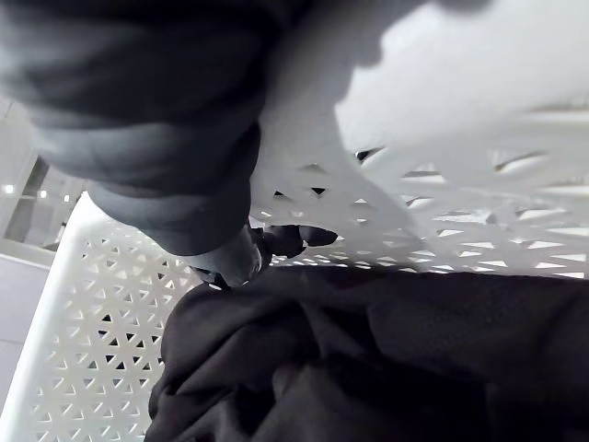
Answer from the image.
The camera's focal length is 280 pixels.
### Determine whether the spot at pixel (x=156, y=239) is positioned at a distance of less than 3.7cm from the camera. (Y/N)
N

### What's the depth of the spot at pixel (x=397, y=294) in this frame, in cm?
approx. 13cm

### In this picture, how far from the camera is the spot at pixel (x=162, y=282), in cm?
approx. 20cm

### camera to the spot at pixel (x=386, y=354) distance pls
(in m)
approx. 0.13m

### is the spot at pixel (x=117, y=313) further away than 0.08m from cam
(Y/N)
Y

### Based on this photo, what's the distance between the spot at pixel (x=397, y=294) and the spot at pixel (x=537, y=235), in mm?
approx. 60mm

